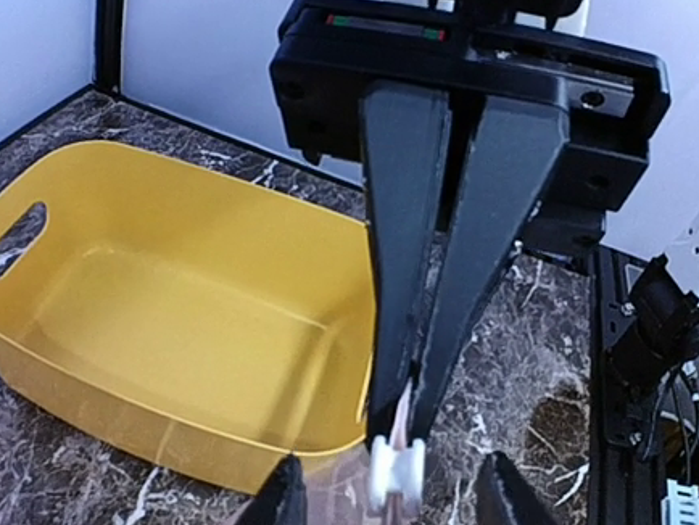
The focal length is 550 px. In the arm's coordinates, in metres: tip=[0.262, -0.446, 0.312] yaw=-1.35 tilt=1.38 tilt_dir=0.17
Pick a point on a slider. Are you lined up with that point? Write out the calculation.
Slider: pixel (395, 474)
Going straight down, the gripper lands at: (389, 486)
Gap right in the image ≈ 0.002 m
Gap up in the image ≈ 0.003 m
Image right, in the arm's axes = (cos(yaw), sin(yaw)) = (cos(-1.35), sin(-1.35)) = (0.219, -0.976)
Image up, in the arm's axes = (-sin(yaw), cos(yaw)) = (0.976, 0.219)
Move = gap right × image right + gap up × image up = 0.002 × (0.219, -0.976) + 0.003 × (0.976, 0.219) = (0.003, -0.001) m
Goal = tip + move = (0.262, -0.446) + (0.003, -0.001) = (0.265, -0.447) m
Distance to move = √(0.003² + (-0.001)²) = 0.003 m
Lined up (within 0.02 m)? 0.003 < 0.02, so yes
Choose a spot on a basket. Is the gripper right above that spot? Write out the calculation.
Basket: pixel (153, 313)
Going straight down, the gripper lands at: (389, 486)
Gap right in the image ≈ -0.136 m
Gap up in the image ≈ 0.253 m
Image right, in the arm's axes = (cos(yaw), sin(yaw)) = (cos(-1.35), sin(-1.35)) = (0.219, -0.976)
Image up, in the arm's axes = (-sin(yaw), cos(yaw)) = (0.976, 0.219)
Move = gap right × image right + gap up × image up = -0.136 × (0.219, -0.976) + 0.253 × (0.976, 0.219) = (0.217, 0.188) m
Goal = tip + move = (0.262, -0.446) + (0.217, 0.188) = (0.479, -0.258) m
Distance to move = √(0.217² + 0.188²) = 0.287 m
Lined up (within 0.02 m)? 0.287 ≥ 0.02, so no
